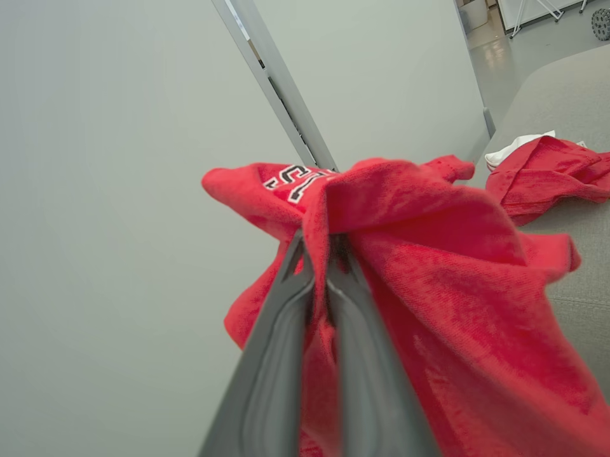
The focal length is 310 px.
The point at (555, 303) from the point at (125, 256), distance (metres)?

About 0.632 metres.

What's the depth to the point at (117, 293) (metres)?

About 0.479 metres.

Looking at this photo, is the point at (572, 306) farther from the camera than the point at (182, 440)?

No.

